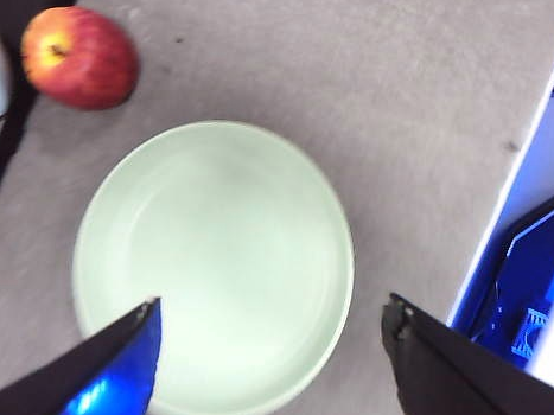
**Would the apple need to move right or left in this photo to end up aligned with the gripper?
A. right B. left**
A.

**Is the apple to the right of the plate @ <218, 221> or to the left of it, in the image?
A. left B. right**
A.

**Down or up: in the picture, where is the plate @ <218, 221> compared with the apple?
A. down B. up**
A.

